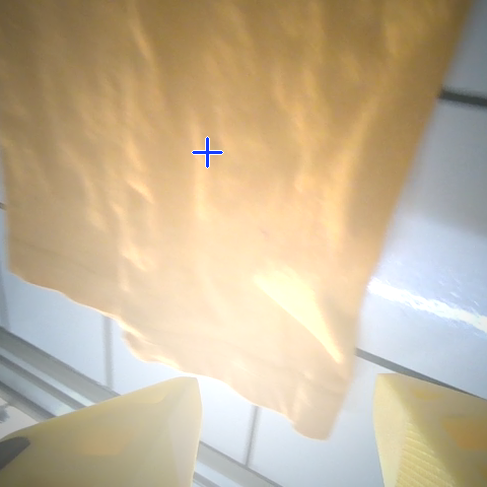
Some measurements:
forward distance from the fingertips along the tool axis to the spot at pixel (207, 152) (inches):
3.6
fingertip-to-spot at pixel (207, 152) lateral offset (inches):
1.2 to the left
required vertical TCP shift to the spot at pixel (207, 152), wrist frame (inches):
1.4 up
